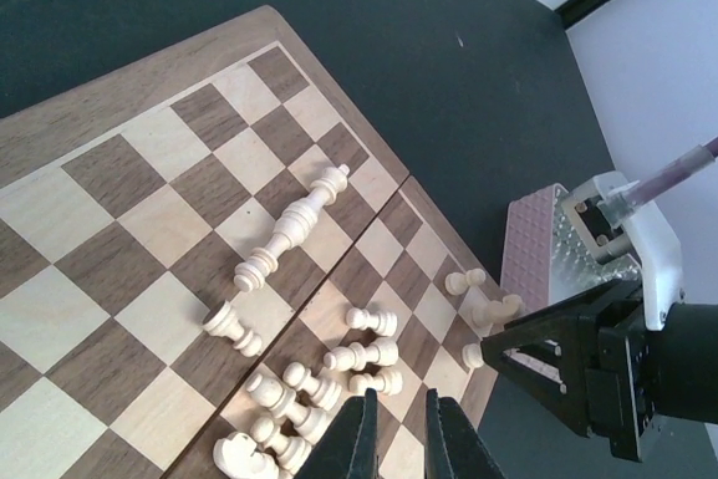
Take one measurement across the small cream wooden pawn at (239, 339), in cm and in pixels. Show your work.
True size ≈ 2.8 cm
Edge pixels: (211, 311), (255, 355)
Size in pixels = √((255 - 211)² + (355 - 311)²) = 62 px
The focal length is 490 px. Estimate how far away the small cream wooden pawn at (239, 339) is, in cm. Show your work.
Depth = focal length × true size / size in pixels = 490 × 2.8 / 62 = 22.1 cm
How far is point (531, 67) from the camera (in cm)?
62.5
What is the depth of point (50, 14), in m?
0.240
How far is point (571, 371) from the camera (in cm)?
24.5
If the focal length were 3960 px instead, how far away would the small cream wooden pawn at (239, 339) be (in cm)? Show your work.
Depth = focal length × true size / size in pixels = 3960 × 2.8 / 62 = 178.8 cm
